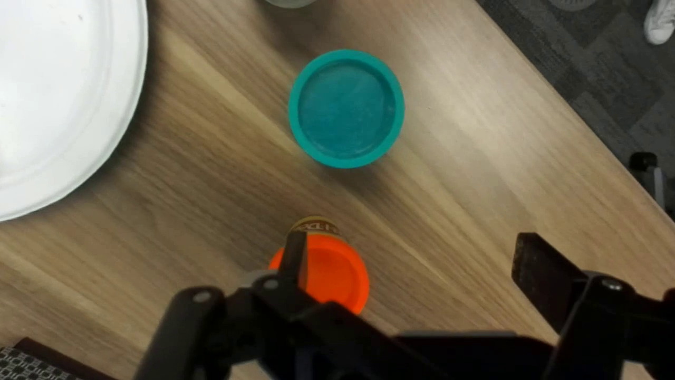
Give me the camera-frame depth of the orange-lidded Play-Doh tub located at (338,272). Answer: 19.2 centimetres.
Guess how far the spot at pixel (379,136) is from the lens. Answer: 17.6 centimetres.
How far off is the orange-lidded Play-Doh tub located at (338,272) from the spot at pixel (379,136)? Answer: 7.0 centimetres.
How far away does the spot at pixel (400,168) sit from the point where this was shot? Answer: 23.5 centimetres.
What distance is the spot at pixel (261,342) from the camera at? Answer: 11.5 centimetres.
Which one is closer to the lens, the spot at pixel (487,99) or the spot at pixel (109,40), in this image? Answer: The spot at pixel (109,40).
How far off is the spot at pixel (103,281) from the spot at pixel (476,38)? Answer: 26.6 centimetres.
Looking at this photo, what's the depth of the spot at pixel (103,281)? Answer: 24.0 centimetres.
